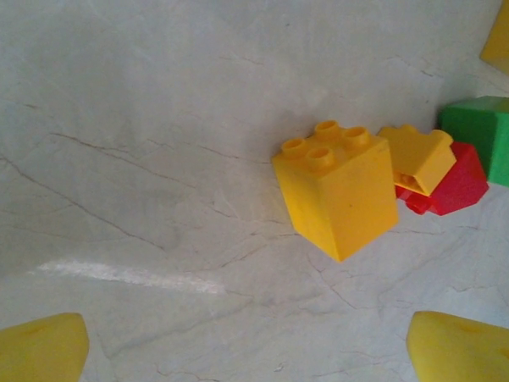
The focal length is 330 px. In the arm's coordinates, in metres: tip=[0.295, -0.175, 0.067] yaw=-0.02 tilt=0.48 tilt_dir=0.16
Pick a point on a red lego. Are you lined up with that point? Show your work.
Red lego: at (464, 185)
Spot straight below the gripper: (189, 253)
Error right in the image ≈ 0.114 m
Error up in the image ≈ 0.021 m
Image right, in the arm's axes = (cos(yaw), sin(yaw)) = (cos(-0.02), sin(-0.02)) = (1.000, -0.020)
Image up, in the arm's axes = (-sin(yaw), cos(yaw)) = (0.020, 1.000)
Move = error right · image right + error up · image up = 0.114 · (1.000, -0.020) + 0.021 · (0.020, 1.000) = (0.114, 0.019) m
Target = tip + move = (0.295, -0.175) + (0.114, 0.019) = (0.409, -0.156) m
Length of the move = √(0.114² + 0.019²) = 0.116 m
Lined up (within 0.02 m)? 0.116 ≥ 0.02, so no
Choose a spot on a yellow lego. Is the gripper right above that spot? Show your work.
Yellow lego: at (334, 173)
Spot straight below the gripper: (189, 253)
Error right in the image ≈ 0.041 m
Error up in the image ≈ 0.036 m
Image right, in the arm's axes = (cos(yaw), sin(yaw)) = (cos(-0.02), sin(-0.02)) = (1.000, -0.020)
Image up, in the arm's axes = (-sin(yaw), cos(yaw)) = (0.020, 1.000)
Move = error right · image right + error up · image up = 0.041 · (1.000, -0.020) + 0.036 · (0.020, 1.000) = (0.042, 0.035) m
Target = tip + move = (0.295, -0.175) + (0.042, 0.035) = (0.337, -0.140) m
Length of the move = √(0.042² + 0.035²) = 0.055 m
Lined up (within 0.02 m)? 0.055 ≥ 0.02, so no
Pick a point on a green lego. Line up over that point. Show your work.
Green lego: at (484, 122)
Spot straight below the gripper: (189, 253)
Error right in the image ≈ 0.127 m
Error up in the image ≈ 0.047 m
Image right, in the arm's axes = (cos(yaw), sin(yaw)) = (cos(-0.02), sin(-0.02)) = (1.000, -0.020)
Image up, in the arm's axes = (-sin(yaw), cos(yaw)) = (0.020, 1.000)
Move = error right · image right + error up · image up = 0.127 · (1.000, -0.020) + 0.047 · (0.020, 1.000) = (0.128, 0.044) m
Target = tip + move = (0.295, -0.175) + (0.128, 0.044) = (0.423, -0.131) m
Length of the move = √(0.128² + 0.044²) = 0.135 m
Lined up already (within 0.02 m)? 0.135 ≥ 0.02, so no
